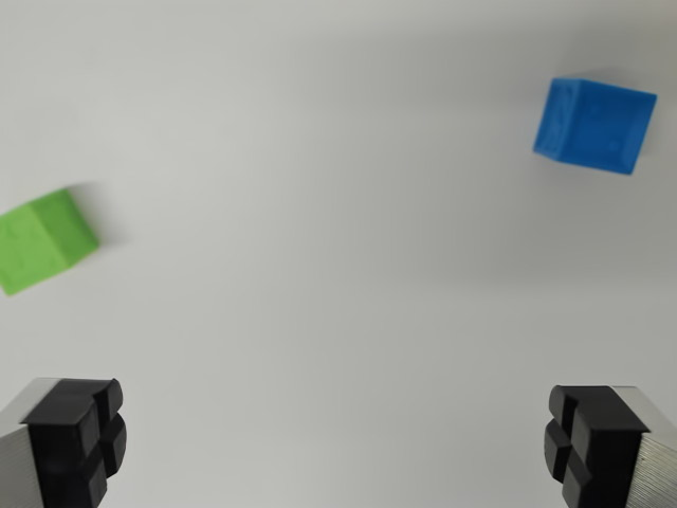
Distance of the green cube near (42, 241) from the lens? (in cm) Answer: roughly 38.6 cm
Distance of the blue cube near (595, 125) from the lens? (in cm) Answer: roughly 35.6 cm
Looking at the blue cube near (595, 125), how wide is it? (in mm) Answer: roughly 69 mm
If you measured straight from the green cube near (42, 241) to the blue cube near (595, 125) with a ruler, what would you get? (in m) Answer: roughly 0.389 m
